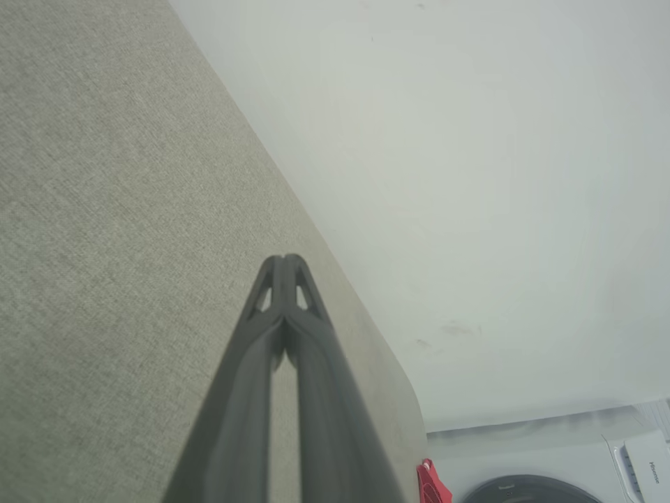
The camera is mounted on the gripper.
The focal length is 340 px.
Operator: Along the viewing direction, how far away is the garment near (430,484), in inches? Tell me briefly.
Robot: 20.2 in.
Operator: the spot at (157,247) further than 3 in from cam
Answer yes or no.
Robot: yes
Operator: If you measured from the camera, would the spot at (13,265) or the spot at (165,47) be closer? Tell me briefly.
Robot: The spot at (13,265) is closest.
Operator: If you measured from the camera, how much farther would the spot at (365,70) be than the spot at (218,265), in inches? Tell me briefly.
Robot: The gap is 11.9 in.
